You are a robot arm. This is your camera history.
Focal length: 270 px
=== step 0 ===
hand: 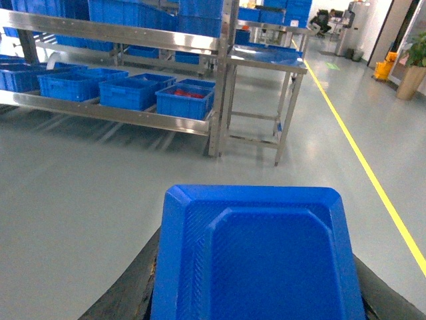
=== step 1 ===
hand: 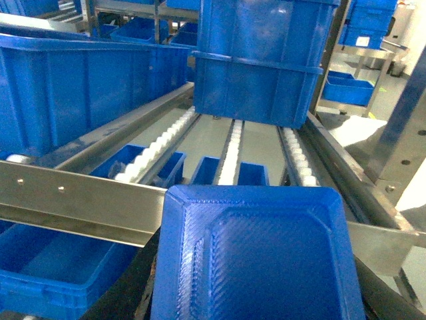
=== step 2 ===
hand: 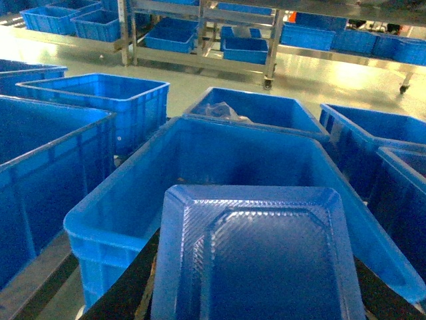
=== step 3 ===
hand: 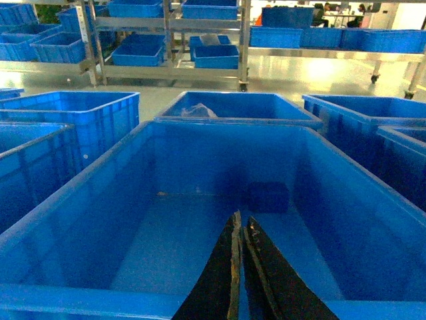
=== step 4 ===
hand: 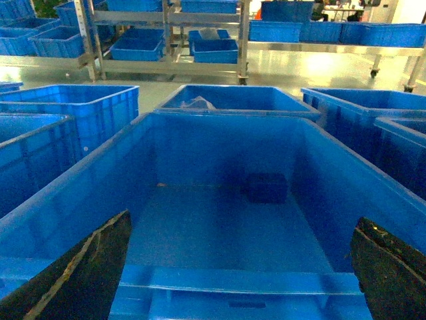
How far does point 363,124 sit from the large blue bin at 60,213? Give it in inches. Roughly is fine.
23 in
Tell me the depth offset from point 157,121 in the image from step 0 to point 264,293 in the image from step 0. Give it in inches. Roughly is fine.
-73 in
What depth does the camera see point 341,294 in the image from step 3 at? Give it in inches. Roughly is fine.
13 in
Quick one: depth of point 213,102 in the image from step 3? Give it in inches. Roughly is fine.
38 in
